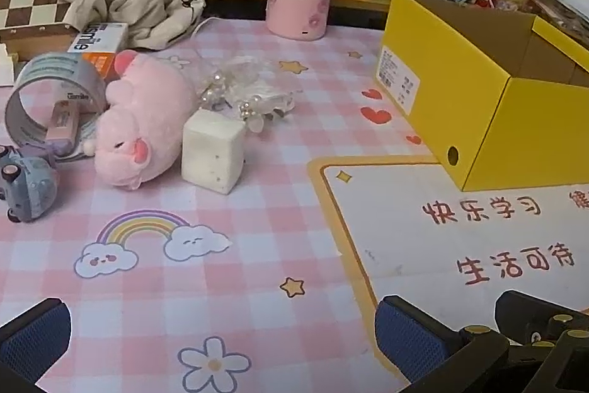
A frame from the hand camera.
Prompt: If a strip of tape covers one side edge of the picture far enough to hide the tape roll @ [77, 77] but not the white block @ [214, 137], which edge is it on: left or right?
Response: left

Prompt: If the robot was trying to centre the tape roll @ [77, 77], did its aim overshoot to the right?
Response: yes

